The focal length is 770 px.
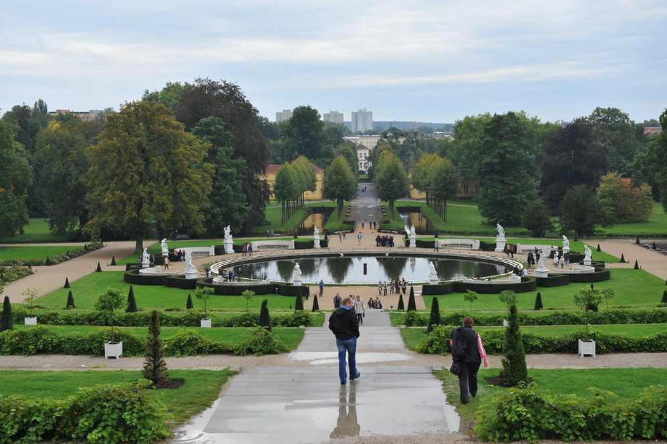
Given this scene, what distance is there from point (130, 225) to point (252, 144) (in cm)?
1998

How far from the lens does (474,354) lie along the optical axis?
13945 millimetres

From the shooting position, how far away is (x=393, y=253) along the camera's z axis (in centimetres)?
5853

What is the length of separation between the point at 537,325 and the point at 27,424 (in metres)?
18.5

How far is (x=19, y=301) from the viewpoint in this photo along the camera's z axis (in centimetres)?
3903

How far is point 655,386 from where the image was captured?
14.0 metres

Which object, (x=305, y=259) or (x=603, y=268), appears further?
(x=305, y=259)

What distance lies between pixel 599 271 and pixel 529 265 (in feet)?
20.4

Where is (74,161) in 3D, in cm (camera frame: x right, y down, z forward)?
(-2397, -560, 7088)

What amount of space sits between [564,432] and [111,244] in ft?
196

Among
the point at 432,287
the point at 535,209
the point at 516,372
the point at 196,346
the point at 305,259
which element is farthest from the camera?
the point at 535,209

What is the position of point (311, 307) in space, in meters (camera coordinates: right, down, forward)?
(-1.06, 4.16, 37.41)

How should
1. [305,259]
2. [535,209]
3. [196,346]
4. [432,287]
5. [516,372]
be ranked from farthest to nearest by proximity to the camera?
[535,209] → [305,259] → [432,287] → [196,346] → [516,372]

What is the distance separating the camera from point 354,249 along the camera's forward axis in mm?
61250

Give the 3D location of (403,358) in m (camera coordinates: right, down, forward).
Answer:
(1.76, 3.43, 19.33)

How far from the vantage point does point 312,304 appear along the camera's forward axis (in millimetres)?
38125

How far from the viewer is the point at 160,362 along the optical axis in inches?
613

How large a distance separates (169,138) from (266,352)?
138 ft

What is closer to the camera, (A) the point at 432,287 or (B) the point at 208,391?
(B) the point at 208,391

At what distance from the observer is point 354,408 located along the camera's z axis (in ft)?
44.9

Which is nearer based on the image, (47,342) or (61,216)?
(47,342)

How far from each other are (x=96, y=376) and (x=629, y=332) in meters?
14.5

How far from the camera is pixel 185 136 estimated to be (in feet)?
197
